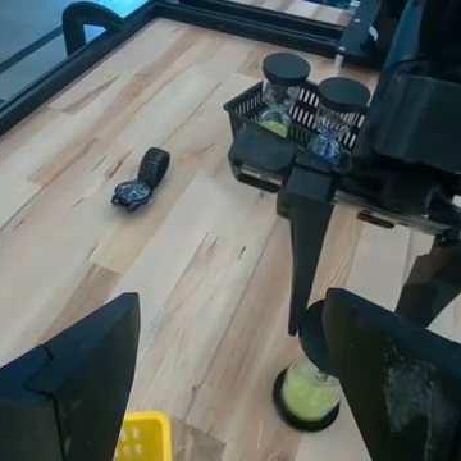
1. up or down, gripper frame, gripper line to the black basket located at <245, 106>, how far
In the tool frame, the black basket's up/down displacement from the approach line is 3 cm up.
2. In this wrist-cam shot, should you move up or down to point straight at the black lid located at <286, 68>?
Aiming the end effector at the black lid located at <286, 68> requires, in the camera image, a move up.
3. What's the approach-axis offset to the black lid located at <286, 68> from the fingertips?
The gripper's remaining advance to be level with the black lid located at <286, 68> is 33 cm.
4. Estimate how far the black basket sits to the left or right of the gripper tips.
Centering the tool tip on the black basket calls for a sideways translation of 4 cm to the right.
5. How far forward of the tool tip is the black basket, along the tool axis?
To be level with the black basket, the gripper must still advance 37 cm.
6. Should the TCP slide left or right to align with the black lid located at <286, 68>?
Relative to my fingers, the black lid located at <286, 68> is on my right.
